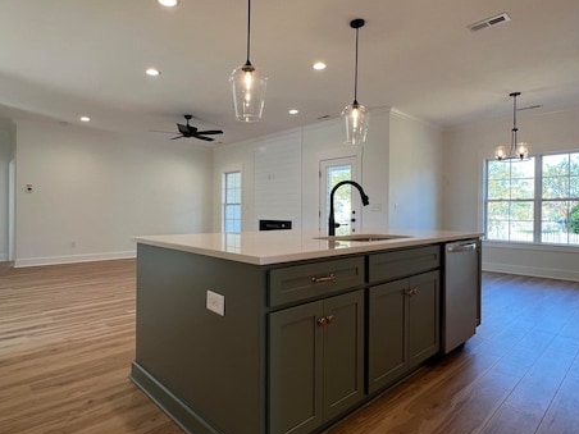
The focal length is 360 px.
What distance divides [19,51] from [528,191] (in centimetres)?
739

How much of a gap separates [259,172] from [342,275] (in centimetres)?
636

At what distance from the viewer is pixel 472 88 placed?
479 cm

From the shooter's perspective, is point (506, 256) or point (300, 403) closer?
point (300, 403)

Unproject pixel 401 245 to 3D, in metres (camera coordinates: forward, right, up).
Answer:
(2.15, 0.65, -0.17)

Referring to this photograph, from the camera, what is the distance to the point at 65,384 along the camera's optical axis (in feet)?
7.07

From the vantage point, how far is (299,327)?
5.06ft

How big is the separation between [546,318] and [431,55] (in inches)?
115

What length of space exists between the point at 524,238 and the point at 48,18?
719 cm

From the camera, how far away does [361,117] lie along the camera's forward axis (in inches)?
118

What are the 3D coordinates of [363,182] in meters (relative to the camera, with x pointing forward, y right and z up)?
(6.02, 1.20, 0.58)

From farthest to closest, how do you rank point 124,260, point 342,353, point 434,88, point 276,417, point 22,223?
point 124,260, point 22,223, point 434,88, point 342,353, point 276,417

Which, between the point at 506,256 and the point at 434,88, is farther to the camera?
the point at 506,256

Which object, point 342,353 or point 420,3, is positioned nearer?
point 342,353

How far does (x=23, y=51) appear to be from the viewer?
3420 millimetres

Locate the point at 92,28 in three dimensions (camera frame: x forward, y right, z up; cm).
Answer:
(302, -175, 167)

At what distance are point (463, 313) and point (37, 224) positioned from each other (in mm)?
7110

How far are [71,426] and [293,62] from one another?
11.8 ft

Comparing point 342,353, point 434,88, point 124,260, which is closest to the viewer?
point 342,353

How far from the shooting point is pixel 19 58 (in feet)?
11.7

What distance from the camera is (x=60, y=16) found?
2.79 metres

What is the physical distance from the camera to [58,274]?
5.65 m

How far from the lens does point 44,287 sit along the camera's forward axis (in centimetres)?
472
